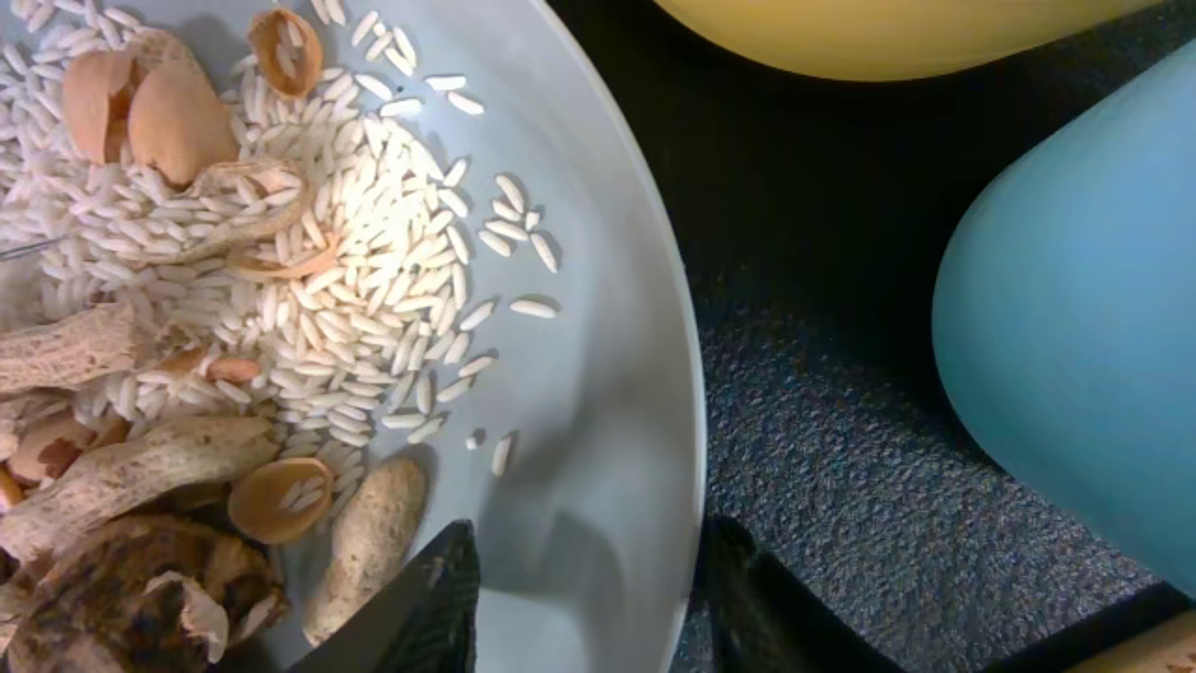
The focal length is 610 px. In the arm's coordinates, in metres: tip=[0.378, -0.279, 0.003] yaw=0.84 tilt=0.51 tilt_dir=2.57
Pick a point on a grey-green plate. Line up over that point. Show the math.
Grey-green plate: pixel (608, 318)
Spot straight below the gripper: (593, 552)
Gap right in the image ≈ 0.002 m
Gap up in the image ≈ 0.037 m
Image right, in the arm's axes = (cos(yaw), sin(yaw)) = (cos(0.84), sin(0.84)) = (0.667, 0.745)
Image up, in the arm's axes = (-sin(yaw), cos(yaw)) = (-0.745, 0.667)
Move = gap right * image right + gap up * image up = 0.002 * (0.667, 0.745) + 0.037 * (-0.745, 0.667) = (-0.026, 0.026) m
Target = tip + move = (0.378, -0.279) + (-0.026, 0.026) = (0.352, -0.253) m
Distance to move = sqrt((-0.026)^2 + 0.026^2) = 0.037 m
Lined up before moving (within 0.02 m)? 0.037 >= 0.02, so no
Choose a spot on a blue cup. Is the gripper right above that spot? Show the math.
Blue cup: pixel (1084, 337)
Spot straight below the gripper: (593, 552)
Gap right in the image ≈ 0.048 m
Gap up in the image ≈ 0.032 m
Image right, in the arm's axes = (cos(yaw), sin(yaw)) = (cos(0.84), sin(0.84)) = (0.667, 0.745)
Image up, in the arm's axes = (-sin(yaw), cos(yaw)) = (-0.745, 0.667)
Move = gap right * image right + gap up * image up = 0.048 * (0.667, 0.745) + 0.032 * (-0.745, 0.667) = (0.008, 0.057) m
Target = tip + move = (0.378, -0.279) + (0.008, 0.057) = (0.386, -0.222) m
Distance to move = sqrt(0.008^2 + 0.057^2) = 0.058 m
Lined up (within 0.02 m)? 0.058 >= 0.02, so no
